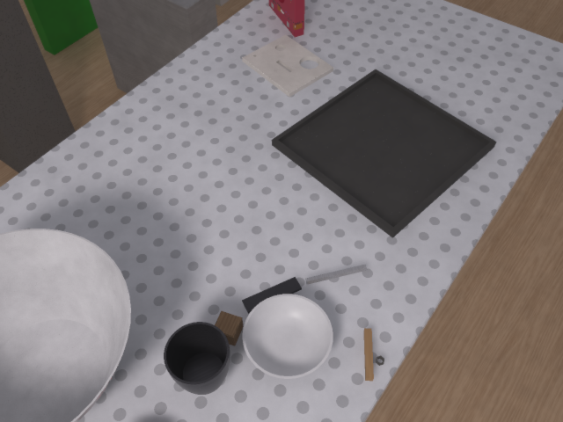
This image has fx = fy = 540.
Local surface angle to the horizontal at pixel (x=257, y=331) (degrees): 44
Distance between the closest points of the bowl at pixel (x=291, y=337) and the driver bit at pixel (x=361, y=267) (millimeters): 39
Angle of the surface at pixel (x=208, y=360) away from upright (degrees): 90
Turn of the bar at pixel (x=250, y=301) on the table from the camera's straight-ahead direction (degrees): 64
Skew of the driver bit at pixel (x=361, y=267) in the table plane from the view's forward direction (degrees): 76
